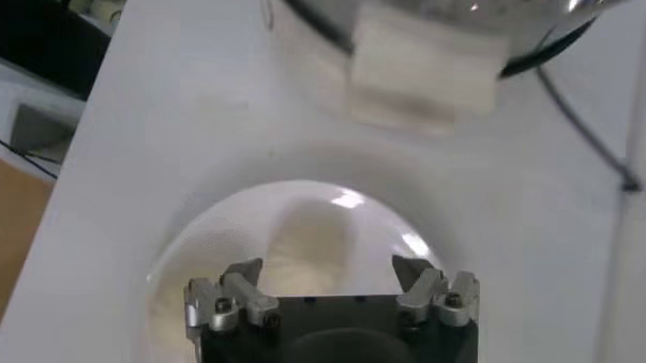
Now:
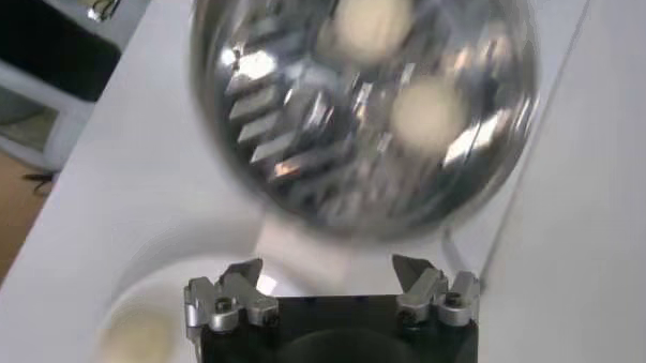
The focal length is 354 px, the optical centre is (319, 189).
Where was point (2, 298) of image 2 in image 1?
[29, 273]
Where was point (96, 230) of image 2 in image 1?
[130, 178]
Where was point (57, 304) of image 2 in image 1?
[93, 274]
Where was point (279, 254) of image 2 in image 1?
[390, 69]
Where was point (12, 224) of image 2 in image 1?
hidden
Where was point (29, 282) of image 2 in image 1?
[58, 250]
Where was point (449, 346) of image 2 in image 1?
on the gripper
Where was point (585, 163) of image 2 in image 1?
out of view
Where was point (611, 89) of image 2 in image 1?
out of view
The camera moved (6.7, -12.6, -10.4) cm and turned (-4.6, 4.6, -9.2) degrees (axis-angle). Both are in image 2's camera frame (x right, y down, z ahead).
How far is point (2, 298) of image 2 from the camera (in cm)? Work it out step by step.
Same point in image 1: (29, 273)
Lens distortion: small
Corrected for the turn = (29, 273) rotated by (4.6, -4.6, 9.2) degrees = (-27, 196)
Disparity in y = 196 - 298 = -102 px
Pixels from centre = 196 - 189 = 7 px
Depth = (focal length * move down - pixels from centre * move ahead) / disparity = (354 * (-12.6) - 7 * (-10.4)) / (-102) = (-4460.4 - (-72.8)) / (-102) = -4387.6 / (-102) = 43.0 cm
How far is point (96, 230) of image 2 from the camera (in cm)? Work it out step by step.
Same point in image 1: (130, 178)
Lens distortion: small
Corrected for the turn = (130, 178) rotated by (4.6, -4.6, 9.2) degrees = (97, 114)
Disparity in y = 114 - 230 = -116 px
Pixels from centre = 114 - 189 = -75 px
Depth = (focal length * move down - pixels from centre * move ahead) / disparity = (354 * (-12.6) - (-75) * (-10.4)) / (-116) = (-4460.4 - 780) / (-116) = -5240.4 / (-116) = 45.2 cm
